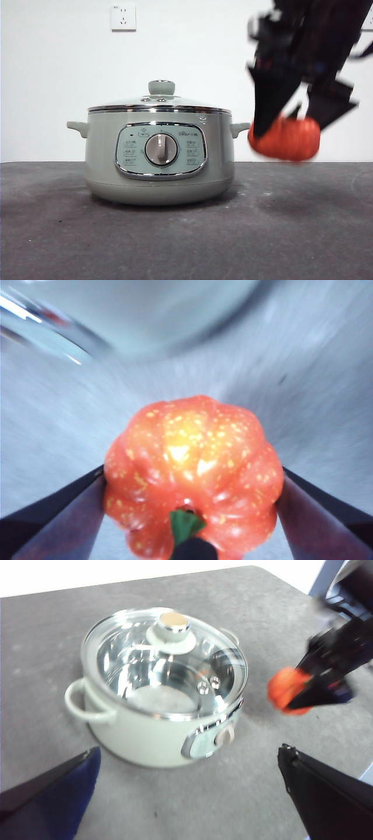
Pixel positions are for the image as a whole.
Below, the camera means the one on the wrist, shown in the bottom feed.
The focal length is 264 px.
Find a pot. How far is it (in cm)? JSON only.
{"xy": [146, 729], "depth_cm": 32.2}
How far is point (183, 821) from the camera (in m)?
0.370
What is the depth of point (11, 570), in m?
0.617
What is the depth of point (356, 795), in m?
0.083
